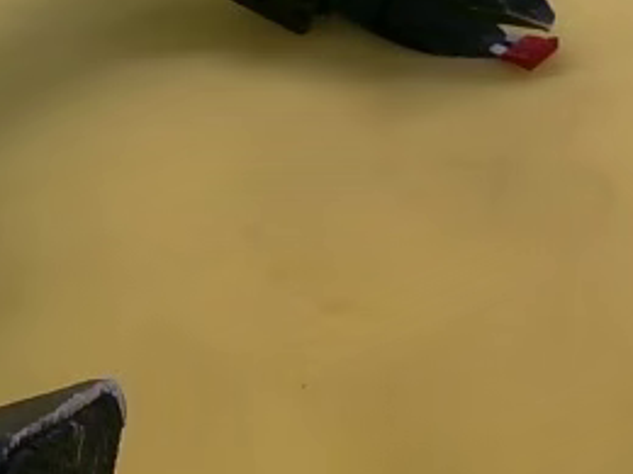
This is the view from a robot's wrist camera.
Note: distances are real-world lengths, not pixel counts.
pixel column 483, row 66 ↔ pixel column 269, row 382 distance: 15.3 cm
proximity winner pixel column 483, row 66 vs pixel column 320, row 392: Pixel column 320, row 392
depth reading for pixel column 81, row 429: 9.1 cm
pixel column 269, row 382 z-depth: 23.4 cm
